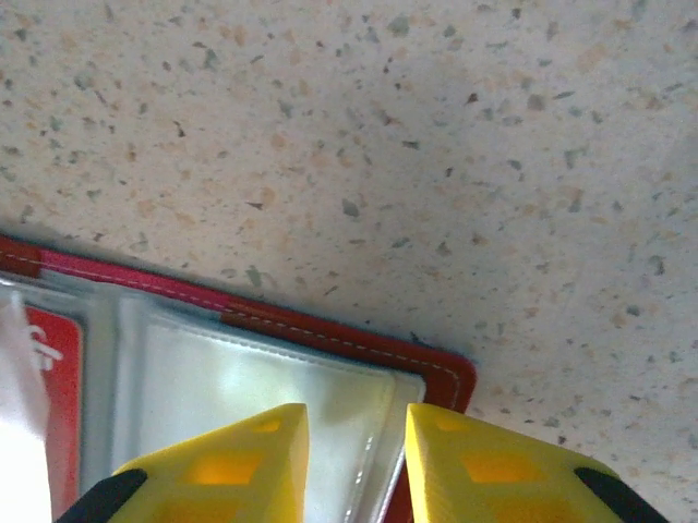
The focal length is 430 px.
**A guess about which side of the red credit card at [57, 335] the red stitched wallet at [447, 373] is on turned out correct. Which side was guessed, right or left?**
right

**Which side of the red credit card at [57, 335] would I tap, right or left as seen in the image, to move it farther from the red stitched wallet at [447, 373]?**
right

